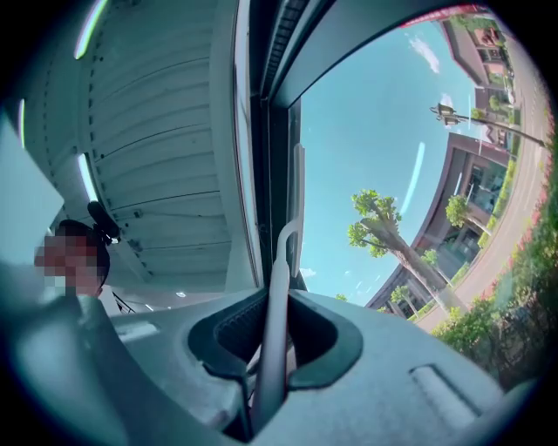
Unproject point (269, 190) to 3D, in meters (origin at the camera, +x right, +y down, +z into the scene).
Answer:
(-0.032, -0.096, 0.358)

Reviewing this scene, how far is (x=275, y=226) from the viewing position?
0.425 m

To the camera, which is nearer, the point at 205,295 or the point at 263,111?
the point at 263,111

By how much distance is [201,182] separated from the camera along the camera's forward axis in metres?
1.196

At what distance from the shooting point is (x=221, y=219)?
144.4 centimetres

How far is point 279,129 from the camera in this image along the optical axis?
29.9 centimetres

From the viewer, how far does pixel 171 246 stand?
4.900 ft

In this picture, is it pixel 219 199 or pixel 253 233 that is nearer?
pixel 253 233

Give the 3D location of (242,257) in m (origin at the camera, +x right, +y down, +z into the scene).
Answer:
(-0.273, 0.233, 0.901)

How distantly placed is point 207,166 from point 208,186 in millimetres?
205

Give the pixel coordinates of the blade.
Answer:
[296, 201]

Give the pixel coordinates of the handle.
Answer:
(272, 331)

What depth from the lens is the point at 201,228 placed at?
145.4cm

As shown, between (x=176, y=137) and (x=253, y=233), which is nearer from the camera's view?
(x=253, y=233)

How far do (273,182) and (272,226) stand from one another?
0.138m

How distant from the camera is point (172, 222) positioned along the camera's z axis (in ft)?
4.369

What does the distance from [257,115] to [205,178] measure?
1.169 meters

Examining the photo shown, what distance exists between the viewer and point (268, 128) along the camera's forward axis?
279mm

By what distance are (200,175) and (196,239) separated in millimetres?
829
